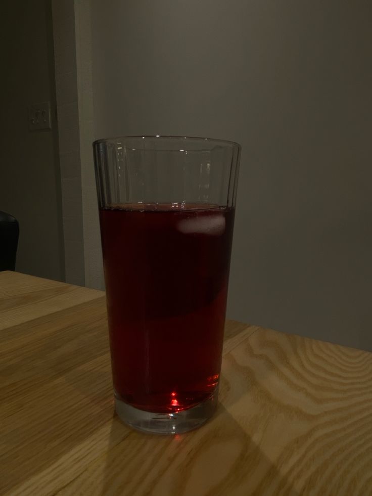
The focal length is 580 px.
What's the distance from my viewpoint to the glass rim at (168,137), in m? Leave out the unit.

0.305

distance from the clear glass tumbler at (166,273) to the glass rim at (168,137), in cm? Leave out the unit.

7.1

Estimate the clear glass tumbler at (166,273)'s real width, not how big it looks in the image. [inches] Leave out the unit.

2.6

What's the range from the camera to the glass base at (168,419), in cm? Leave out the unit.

31.1

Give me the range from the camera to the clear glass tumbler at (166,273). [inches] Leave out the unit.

12.0

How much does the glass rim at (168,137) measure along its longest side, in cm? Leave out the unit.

7.7

